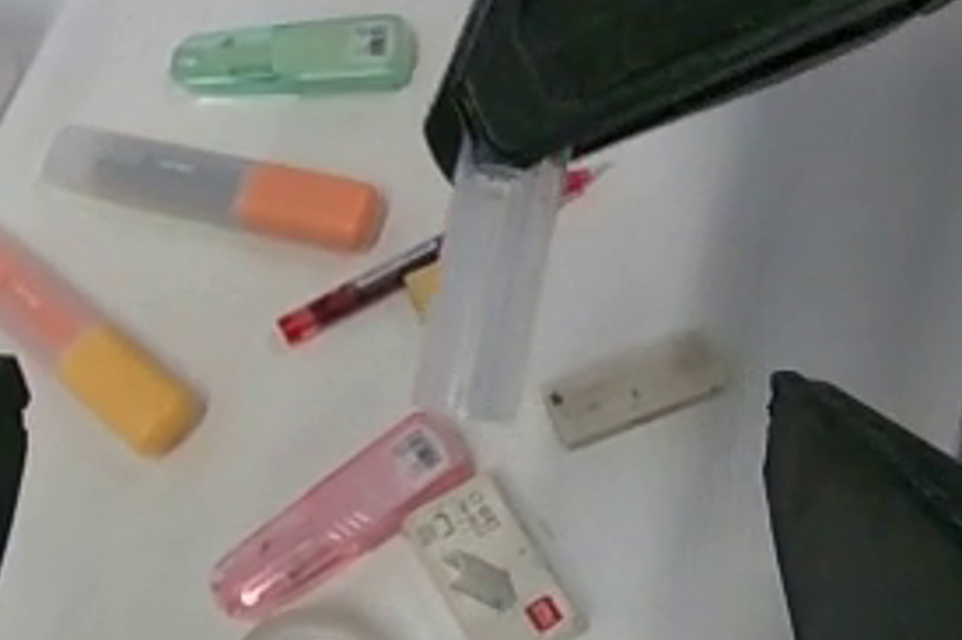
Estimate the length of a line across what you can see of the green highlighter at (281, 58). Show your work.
Real size ≈ 8.7 cm
Endpoints: (172, 66), (413, 50)
Apparent size = √((413 - 172)² + (66 - 50)²) = 242 px
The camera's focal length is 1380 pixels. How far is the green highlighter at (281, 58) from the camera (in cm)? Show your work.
Depth = focal length × real size / apparent size = 1380 × 8.7 / 242 = 49.6 cm
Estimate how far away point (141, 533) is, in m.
0.423
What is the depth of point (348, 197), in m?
0.451
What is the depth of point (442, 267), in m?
0.174
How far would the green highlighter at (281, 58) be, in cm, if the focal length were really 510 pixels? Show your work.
Depth = focal length × real size / apparent size = 510 × 8.7 / 242 = 18.3 cm
